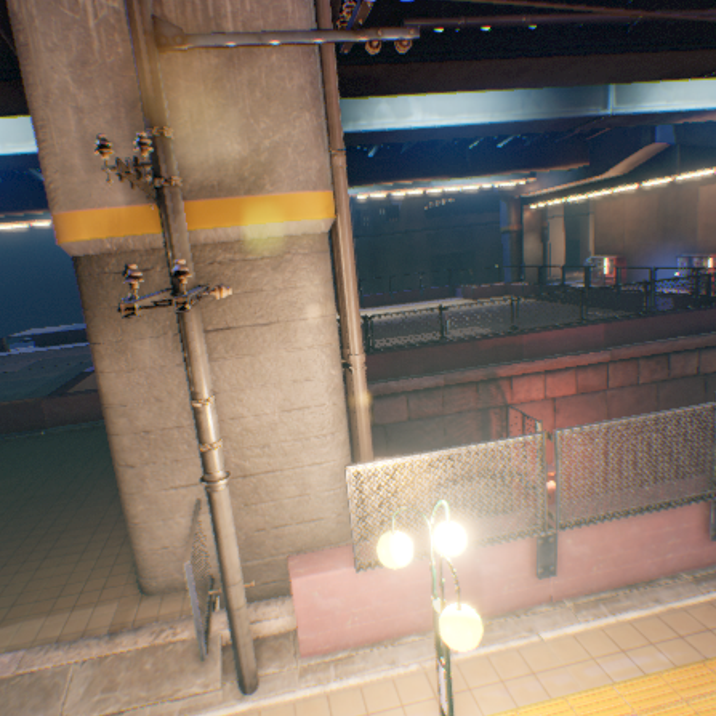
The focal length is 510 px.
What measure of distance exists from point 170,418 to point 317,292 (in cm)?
243

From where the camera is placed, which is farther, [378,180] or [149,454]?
[378,180]

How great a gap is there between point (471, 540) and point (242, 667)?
2.71 m

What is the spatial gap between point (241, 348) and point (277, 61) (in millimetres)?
3337

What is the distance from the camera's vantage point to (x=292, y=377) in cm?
656

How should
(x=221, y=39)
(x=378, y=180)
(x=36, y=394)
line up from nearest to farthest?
(x=221, y=39), (x=36, y=394), (x=378, y=180)

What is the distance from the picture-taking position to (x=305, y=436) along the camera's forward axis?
22.1 feet

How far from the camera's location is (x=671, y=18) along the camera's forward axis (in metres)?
4.50

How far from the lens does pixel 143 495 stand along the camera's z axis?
6.44 metres

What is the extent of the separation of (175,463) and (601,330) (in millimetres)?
15908

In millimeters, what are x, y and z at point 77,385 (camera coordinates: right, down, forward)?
(-8985, 876, 16091)

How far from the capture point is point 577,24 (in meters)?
10.4

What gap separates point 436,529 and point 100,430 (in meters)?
12.9

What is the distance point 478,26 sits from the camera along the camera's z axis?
393 inches

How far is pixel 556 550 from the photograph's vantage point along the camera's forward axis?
607 centimetres

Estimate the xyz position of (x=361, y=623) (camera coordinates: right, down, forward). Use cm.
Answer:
(2, 297, 569)

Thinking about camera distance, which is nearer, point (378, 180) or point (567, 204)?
point (378, 180)

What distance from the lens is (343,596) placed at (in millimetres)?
5585

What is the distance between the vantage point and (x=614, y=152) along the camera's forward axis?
88.6 feet

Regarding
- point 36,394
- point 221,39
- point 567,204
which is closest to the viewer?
point 221,39

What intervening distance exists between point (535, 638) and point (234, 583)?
132 inches

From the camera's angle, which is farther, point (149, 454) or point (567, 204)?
point (567, 204)

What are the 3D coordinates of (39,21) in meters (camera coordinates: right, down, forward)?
(-3.35, -3.52, 5.29)
